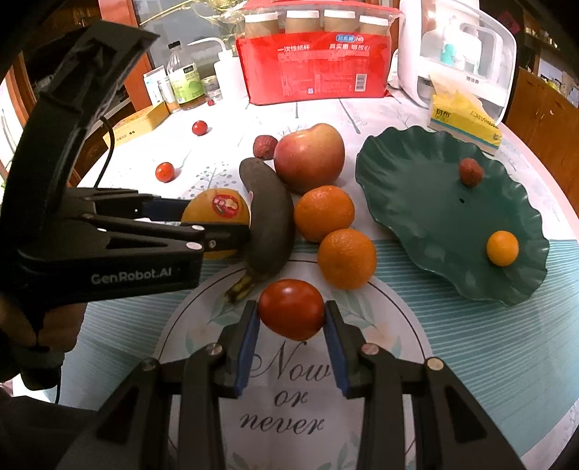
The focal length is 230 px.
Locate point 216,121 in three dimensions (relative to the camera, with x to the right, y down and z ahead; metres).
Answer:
(-0.139, -0.219, 0.372)

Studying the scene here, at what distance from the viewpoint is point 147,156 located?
33.6 cm

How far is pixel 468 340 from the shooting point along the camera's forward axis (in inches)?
4.40

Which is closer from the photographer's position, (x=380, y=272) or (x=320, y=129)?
(x=380, y=272)

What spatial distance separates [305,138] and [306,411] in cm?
20.2

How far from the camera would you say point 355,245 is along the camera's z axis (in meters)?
0.132

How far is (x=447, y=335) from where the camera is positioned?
119 millimetres

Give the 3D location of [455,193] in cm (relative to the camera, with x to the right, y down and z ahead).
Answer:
(17.7, -4.8, 18.9)

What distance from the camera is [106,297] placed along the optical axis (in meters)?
0.060

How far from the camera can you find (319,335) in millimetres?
135

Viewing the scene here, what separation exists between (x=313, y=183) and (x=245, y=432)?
199 mm

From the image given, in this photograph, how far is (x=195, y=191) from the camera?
0.240 m

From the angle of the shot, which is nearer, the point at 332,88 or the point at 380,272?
the point at 380,272

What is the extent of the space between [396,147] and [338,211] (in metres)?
0.152

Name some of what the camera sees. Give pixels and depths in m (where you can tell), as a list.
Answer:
- green leaf-shaped plate [429, 224]: 0.171 m
- lychee [471, 172]: 0.176 m
- dark overripe banana [268, 224]: 0.161 m
- large red tomato [291, 309]: 0.100 m
- red apple [309, 156]: 0.175 m
- kumquat [503, 248]

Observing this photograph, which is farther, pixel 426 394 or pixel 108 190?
pixel 108 190

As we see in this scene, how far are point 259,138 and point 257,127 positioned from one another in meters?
0.099

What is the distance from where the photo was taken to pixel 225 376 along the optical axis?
2.36 inches
